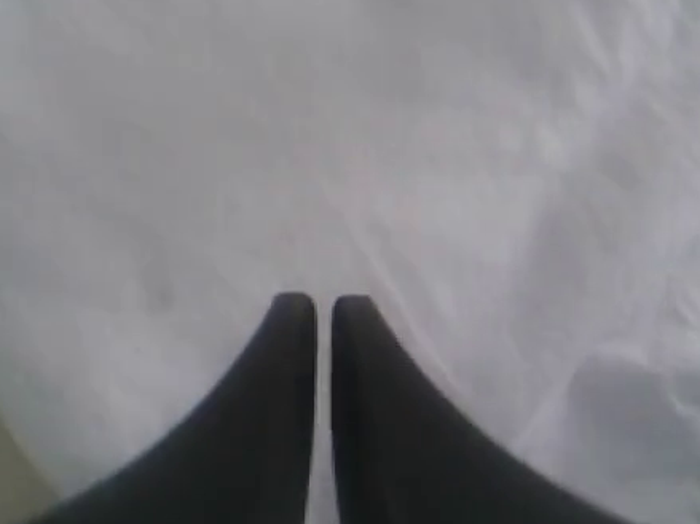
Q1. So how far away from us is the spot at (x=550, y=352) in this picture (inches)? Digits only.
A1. 9.4

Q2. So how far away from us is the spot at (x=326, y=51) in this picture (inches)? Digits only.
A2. 7.9

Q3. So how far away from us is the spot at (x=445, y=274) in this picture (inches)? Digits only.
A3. 8.7

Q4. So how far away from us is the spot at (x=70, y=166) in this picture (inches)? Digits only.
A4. 6.9

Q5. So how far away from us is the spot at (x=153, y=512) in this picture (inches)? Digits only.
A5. 2.6

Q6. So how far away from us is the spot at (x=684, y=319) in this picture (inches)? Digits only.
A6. 10.2

